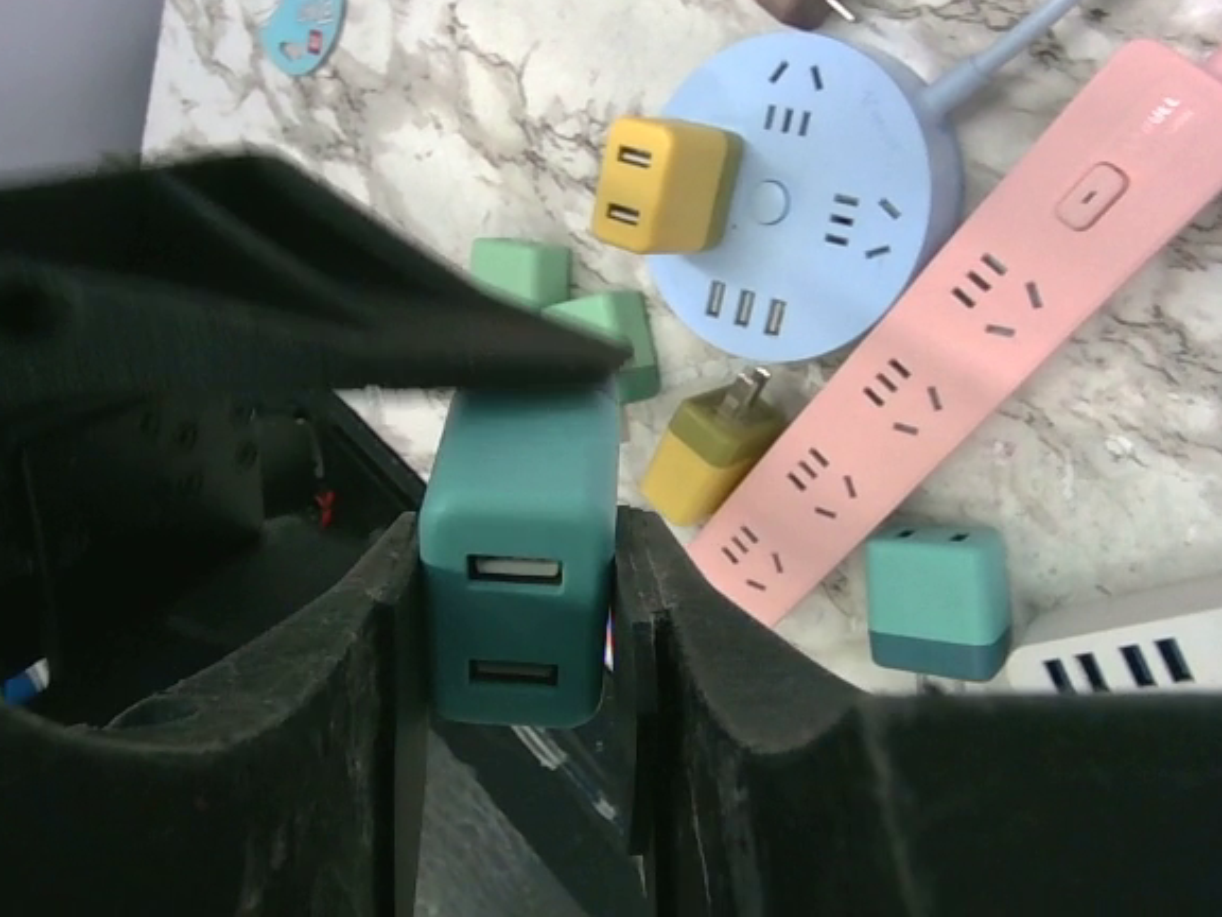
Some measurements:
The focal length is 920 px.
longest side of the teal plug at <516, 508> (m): 0.047
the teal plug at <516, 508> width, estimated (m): 0.024
